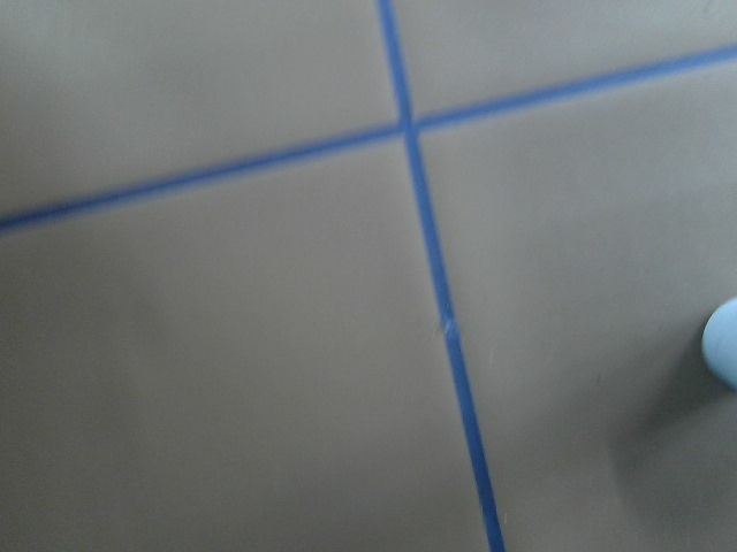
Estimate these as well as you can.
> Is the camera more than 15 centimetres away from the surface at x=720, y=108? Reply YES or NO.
YES
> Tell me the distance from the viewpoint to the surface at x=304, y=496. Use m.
0.364 metres, roughly.
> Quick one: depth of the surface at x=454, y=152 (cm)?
35.7 centimetres or so.
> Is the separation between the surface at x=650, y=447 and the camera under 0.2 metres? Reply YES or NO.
NO
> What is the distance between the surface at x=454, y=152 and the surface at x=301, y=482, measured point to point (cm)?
roughly 24.6 centimetres
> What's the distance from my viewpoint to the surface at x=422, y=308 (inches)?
Its depth is about 14.1 inches.
